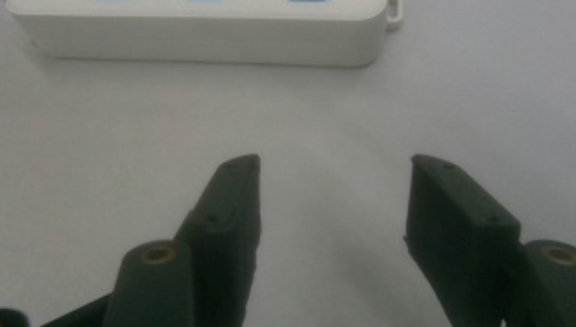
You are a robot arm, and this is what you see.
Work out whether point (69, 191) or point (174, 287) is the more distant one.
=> point (69, 191)
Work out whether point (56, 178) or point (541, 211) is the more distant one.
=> point (56, 178)
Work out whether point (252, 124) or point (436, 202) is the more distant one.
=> point (252, 124)
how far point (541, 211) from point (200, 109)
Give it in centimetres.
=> 14.0 cm
